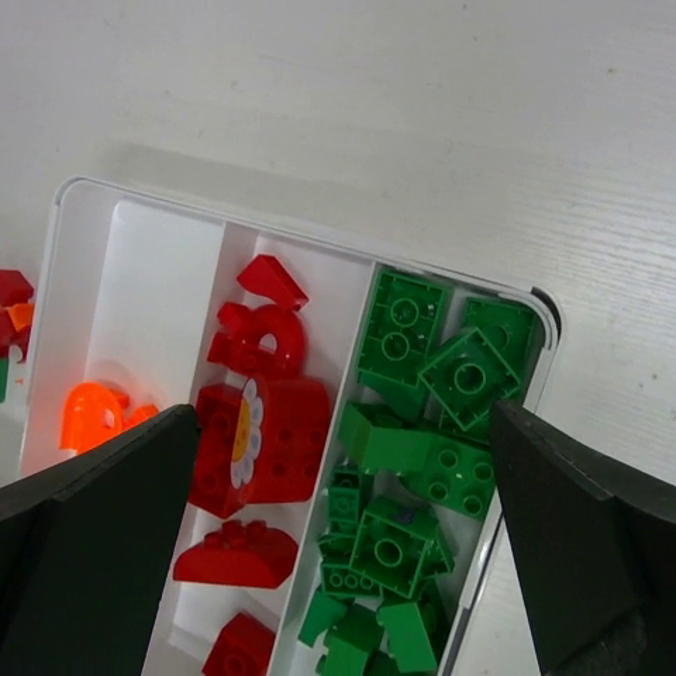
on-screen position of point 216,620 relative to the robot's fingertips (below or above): Below.
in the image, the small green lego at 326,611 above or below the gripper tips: Below.
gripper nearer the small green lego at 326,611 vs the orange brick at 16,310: The small green lego.
